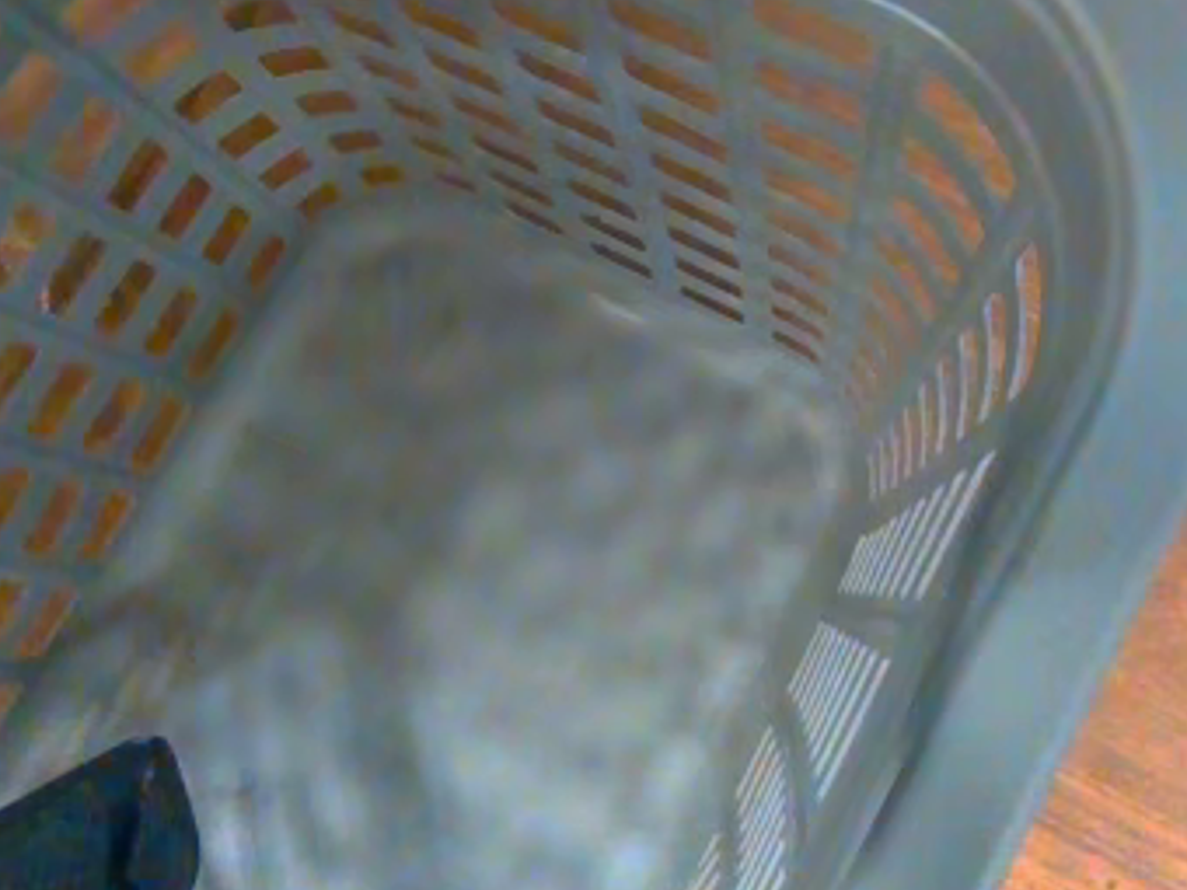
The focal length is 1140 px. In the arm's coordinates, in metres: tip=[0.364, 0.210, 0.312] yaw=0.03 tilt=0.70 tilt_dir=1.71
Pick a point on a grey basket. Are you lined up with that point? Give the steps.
Grey basket: at (1139, 287)
Spot straight below the gripper: (832, 701)
Offset right in the image ~ 0.044 m
Offset up in the image ~ 0.057 m
Image right, in the arm's axes = (cos(yaw), sin(yaw)) = (cos(0.03), sin(0.03)) = (1.000, 0.030)
Image up, in the arm's axes = (-sin(yaw), cos(yaw)) = (-0.030, 1.000)
Move = offset right * image right + offset up * image up = 0.044 * (1.000, 0.030) + 0.057 * (-0.030, 1.000) = (0.042, 0.058) m
Target = tip + move = (0.364, 0.210) + (0.042, 0.058) = (0.406, 0.268) m
Length of the move = sqrt(0.042**2 + 0.058**2) = 0.072 m
Lined up (within 0.02 m)? 0.072 >= 0.02, so no
